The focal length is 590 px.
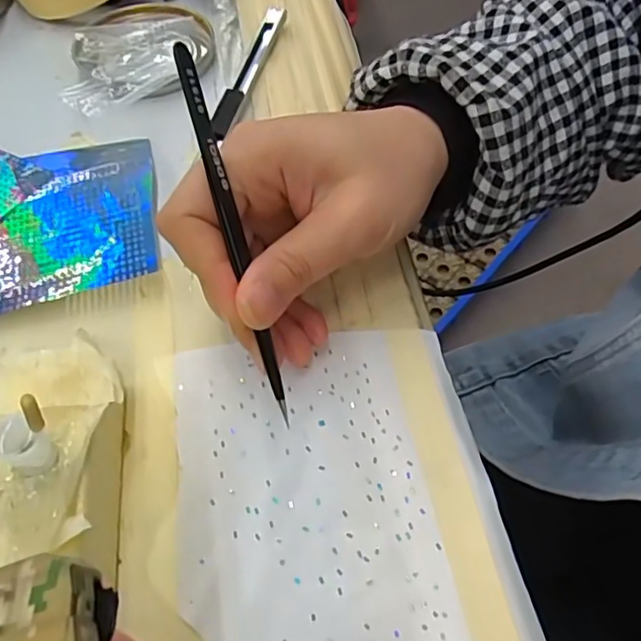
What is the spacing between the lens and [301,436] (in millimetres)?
218

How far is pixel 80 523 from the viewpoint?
16.1cm

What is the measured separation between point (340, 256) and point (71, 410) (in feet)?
0.343

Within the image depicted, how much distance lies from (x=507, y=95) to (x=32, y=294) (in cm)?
21.5

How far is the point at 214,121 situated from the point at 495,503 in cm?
22.8

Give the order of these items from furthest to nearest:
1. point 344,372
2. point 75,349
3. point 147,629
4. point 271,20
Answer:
point 271,20, point 344,372, point 75,349, point 147,629

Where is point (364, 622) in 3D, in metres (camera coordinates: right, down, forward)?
(0.014, 0.095, 0.183)

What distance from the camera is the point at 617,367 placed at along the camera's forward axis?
277 mm

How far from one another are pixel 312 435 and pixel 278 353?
33 millimetres

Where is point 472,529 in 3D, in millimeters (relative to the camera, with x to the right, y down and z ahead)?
(52, 72, 198)

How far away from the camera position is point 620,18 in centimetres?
30.7

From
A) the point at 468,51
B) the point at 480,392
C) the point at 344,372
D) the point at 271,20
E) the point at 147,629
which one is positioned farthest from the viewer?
the point at 480,392

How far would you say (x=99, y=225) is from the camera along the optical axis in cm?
26.7

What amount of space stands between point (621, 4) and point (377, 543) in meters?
0.299

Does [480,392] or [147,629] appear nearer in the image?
[147,629]

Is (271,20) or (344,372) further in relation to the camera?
(271,20)

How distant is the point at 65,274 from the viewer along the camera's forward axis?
10.05 inches

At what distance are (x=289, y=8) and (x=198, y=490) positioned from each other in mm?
302

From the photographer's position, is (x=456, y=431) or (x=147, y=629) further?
(x=456, y=431)

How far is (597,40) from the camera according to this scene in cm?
29.3

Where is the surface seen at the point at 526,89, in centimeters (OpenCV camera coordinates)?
(8.8, -9.8, 24.8)

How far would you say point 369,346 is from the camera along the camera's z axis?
238mm

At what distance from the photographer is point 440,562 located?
19.1 centimetres
